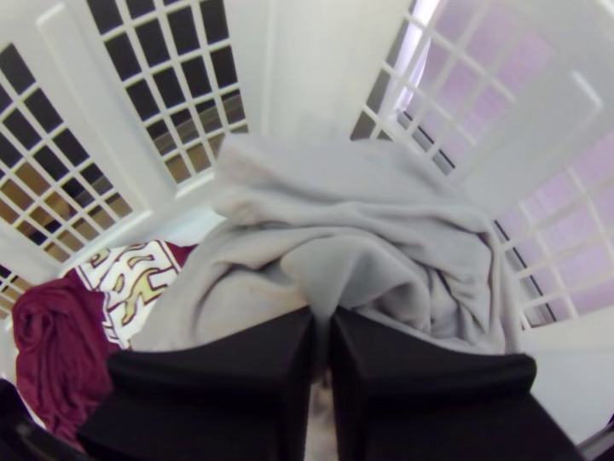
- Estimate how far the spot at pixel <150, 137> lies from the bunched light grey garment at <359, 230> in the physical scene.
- 180 millimeters
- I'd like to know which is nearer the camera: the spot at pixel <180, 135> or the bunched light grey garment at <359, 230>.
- the bunched light grey garment at <359, 230>
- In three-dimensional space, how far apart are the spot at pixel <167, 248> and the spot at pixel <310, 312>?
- 176 millimeters
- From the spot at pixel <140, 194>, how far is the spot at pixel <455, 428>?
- 258 millimeters
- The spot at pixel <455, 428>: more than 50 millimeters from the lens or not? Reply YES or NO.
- NO
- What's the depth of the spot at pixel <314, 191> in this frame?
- 115 millimeters
